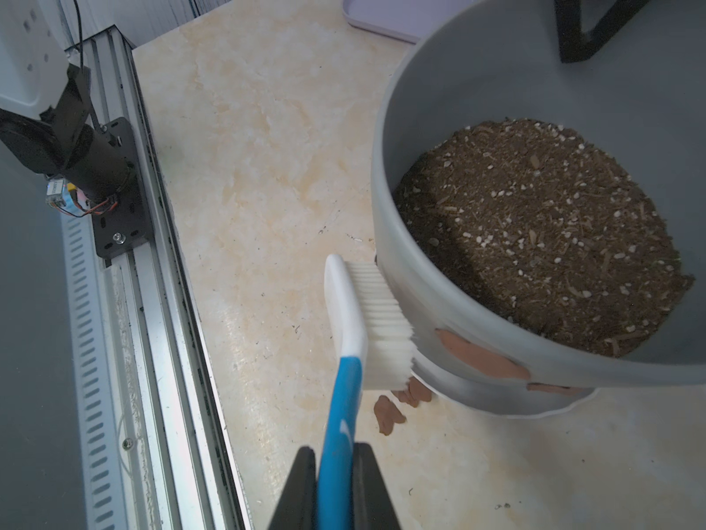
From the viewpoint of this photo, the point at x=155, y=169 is 15.6 inches away.
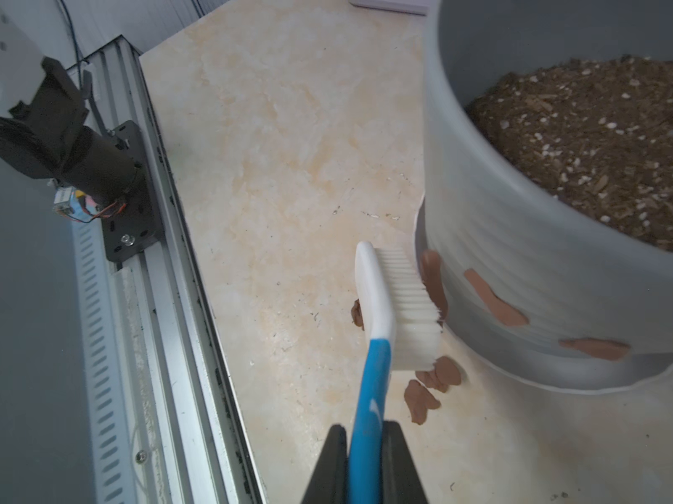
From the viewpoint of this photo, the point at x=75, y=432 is 11.5 inches away.
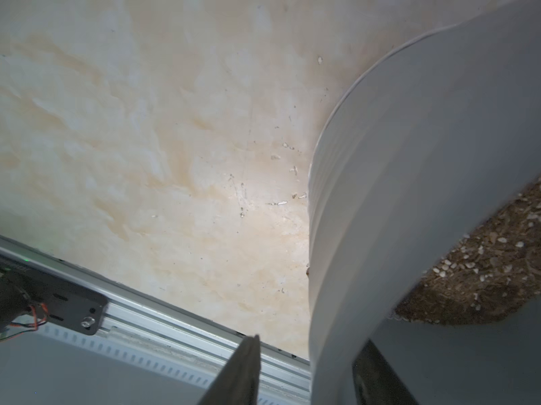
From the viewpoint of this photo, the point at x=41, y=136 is 8.9 inches away.
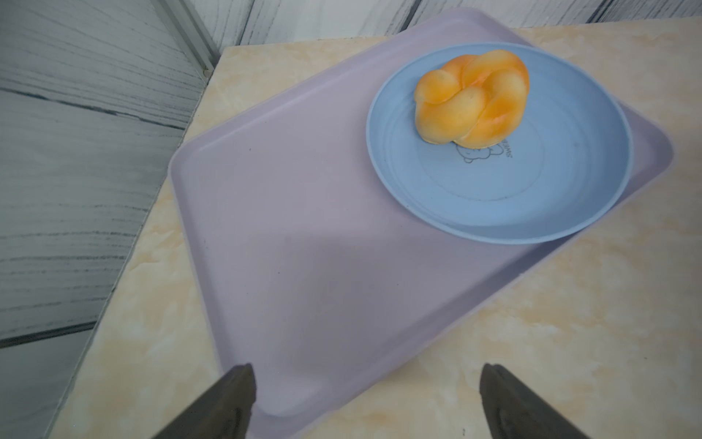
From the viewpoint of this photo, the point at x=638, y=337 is 6.0 inches away.
